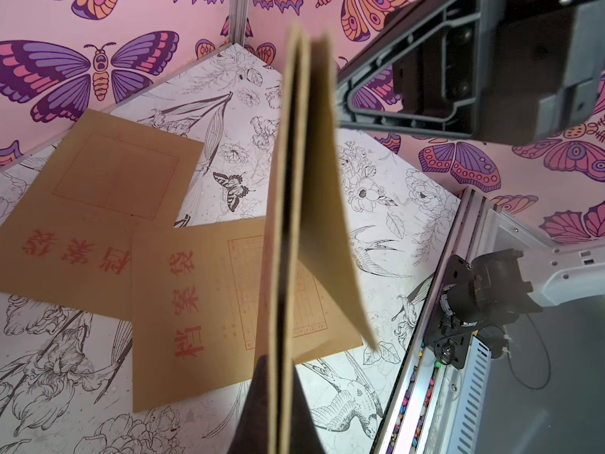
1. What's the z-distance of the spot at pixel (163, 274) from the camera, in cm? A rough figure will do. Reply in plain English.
41 centimeters or so.
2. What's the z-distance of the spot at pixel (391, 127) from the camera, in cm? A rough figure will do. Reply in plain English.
14 centimeters or so.
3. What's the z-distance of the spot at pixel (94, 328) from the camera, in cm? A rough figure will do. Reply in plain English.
36 centimeters or so.
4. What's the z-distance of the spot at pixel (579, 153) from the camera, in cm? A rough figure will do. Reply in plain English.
56 centimeters or so.
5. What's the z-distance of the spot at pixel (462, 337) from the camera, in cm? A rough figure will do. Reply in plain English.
51 centimeters or so.
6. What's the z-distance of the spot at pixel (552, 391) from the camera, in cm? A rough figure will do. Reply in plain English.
53 centimeters or so.
